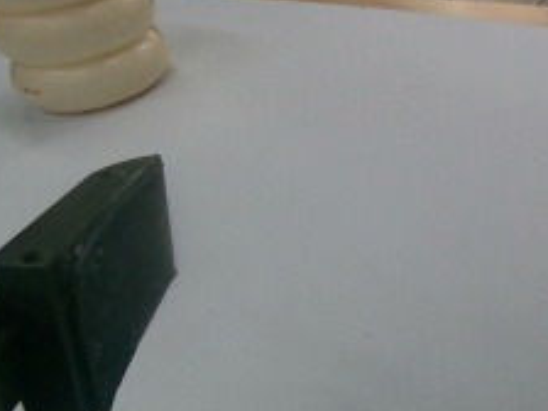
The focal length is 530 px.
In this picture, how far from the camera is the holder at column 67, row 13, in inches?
12.8 inches
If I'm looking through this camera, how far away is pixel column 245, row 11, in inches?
19.1 inches
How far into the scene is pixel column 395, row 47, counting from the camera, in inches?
14.3 inches
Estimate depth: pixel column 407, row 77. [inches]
12.6 inches
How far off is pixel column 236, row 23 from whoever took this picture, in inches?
18.1 inches
